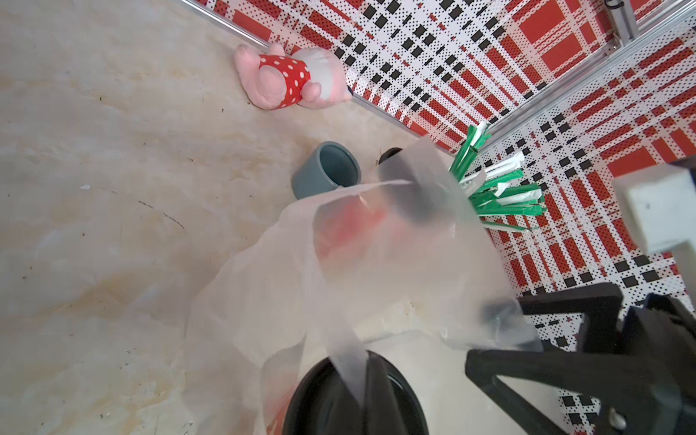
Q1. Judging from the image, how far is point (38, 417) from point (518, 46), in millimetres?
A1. ~875 millimetres

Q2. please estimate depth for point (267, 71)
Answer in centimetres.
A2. ~39.0 centimetres

